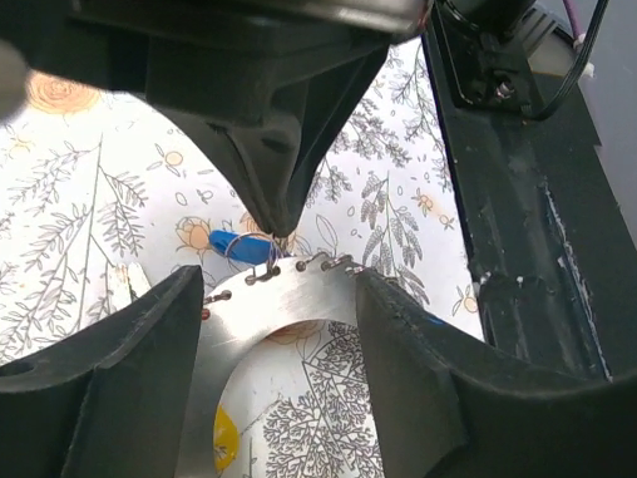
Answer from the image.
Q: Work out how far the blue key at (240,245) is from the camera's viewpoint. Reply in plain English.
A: It's 0.24 m away.
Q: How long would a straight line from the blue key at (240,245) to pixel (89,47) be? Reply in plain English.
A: roughly 0.16 m
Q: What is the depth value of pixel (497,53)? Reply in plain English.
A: The depth is 0.38 m.
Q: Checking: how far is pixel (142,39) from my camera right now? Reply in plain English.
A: Pixel (142,39) sits about 0.08 m away.
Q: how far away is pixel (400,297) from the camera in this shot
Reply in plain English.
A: I'd estimate 0.12 m.
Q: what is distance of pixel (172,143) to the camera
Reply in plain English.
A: Close to 0.26 m.
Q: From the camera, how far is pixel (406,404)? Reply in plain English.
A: The camera is 0.09 m from pixel (406,404).
